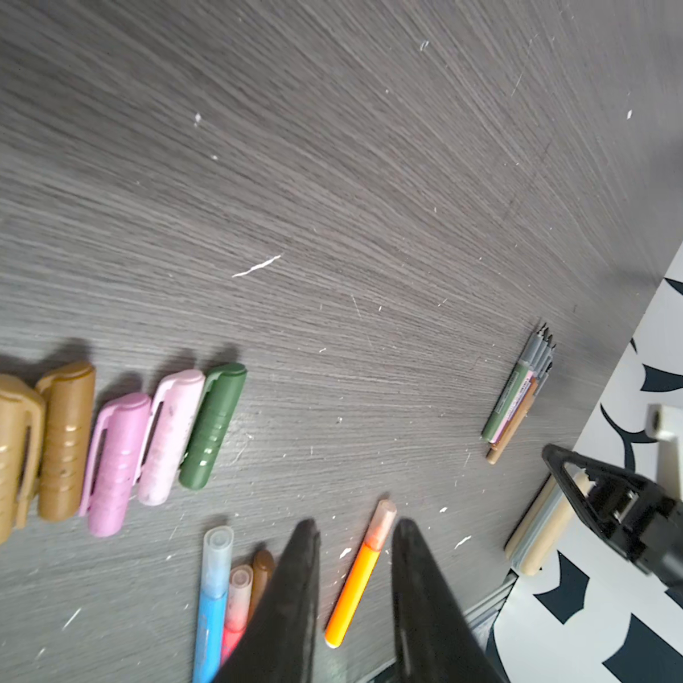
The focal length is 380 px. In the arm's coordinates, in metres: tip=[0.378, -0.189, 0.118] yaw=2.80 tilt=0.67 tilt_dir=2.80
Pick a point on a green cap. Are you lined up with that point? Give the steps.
Green cap: at (227, 378)
Where the gripper would land if lowered vertically: (198, 358)
Error right in the image ≈ 0.008 m
Error up in the image ≈ -0.007 m
Image right, in the arm's axes = (cos(yaw), sin(yaw)) = (cos(2.80), sin(2.80)) = (-0.942, 0.335)
Image up, in the arm's axes = (-sin(yaw), cos(yaw)) = (-0.335, -0.942)
Move = error right × image right + error up × image up = 0.008 × (-0.942, 0.335) + (-0.007) × (-0.335, -0.942) = (-0.005, 0.009) m
New position = tip + move = (0.378, -0.189) + (-0.005, 0.009) = (0.373, -0.180) m
Distance to move = √((-0.005)² + 0.009²) = 0.010 m
Lined up (within 0.02 m)? 0.010 < 0.02, so yes
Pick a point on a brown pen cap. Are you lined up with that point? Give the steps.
Brown pen cap: at (68, 385)
Where the gripper would land if lowered vertically: (198, 358)
Error right in the image ≈ -0.046 m
Error up in the image ≈ 0.011 m, ignoring height (the point only appears below the landing spot because of the viewpoint)
Image right, in the arm's axes = (cos(yaw), sin(yaw)) = (cos(2.80), sin(2.80)) = (-0.942, 0.335)
Image up, in the arm's axes = (-sin(yaw), cos(yaw)) = (-0.335, -0.942)
Move = error right × image right + error up × image up = -0.046 × (-0.942, 0.335) + 0.011 × (-0.335, -0.942) = (0.040, -0.026) m
New position = tip + move = (0.378, -0.189) + (0.040, -0.026) = (0.418, -0.215) m
Distance to move = √(0.040² + (-0.026)²) = 0.048 m
Lined up (within 0.02 m)? 0.048 ≥ 0.02, so no
